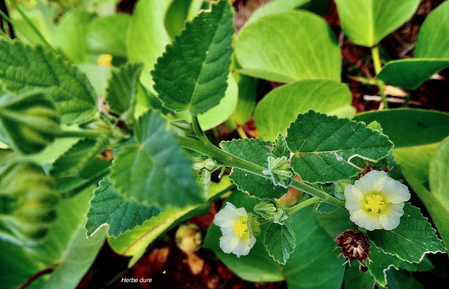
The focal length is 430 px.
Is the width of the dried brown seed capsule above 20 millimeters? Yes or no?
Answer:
No
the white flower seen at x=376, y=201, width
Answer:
About 15 millimeters across.
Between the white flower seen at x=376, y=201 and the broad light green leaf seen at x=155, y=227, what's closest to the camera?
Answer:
Going with the white flower.
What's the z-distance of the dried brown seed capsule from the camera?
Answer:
It's roughly 105 millimeters from the lens.
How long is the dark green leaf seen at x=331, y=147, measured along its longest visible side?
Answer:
It comes to about 22 millimeters.
